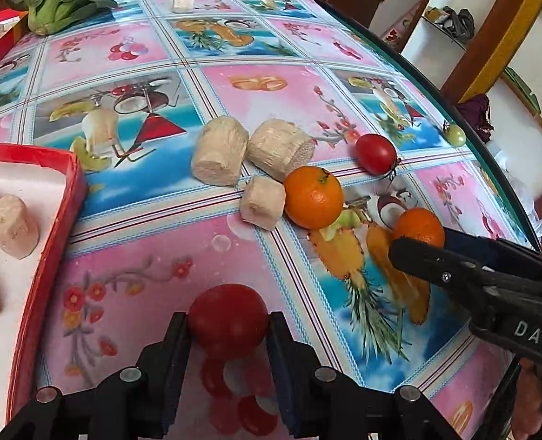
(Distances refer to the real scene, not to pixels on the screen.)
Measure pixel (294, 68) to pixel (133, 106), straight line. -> 16.7 centimetres
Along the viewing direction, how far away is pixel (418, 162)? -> 24.3 centimetres
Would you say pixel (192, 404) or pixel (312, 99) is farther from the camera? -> Pixel (312, 99)
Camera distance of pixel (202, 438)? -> 9.4 centimetres
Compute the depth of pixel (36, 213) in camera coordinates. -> 12.0 centimetres
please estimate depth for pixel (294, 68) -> 26.6 centimetres
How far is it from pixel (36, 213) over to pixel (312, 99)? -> 23.1 centimetres
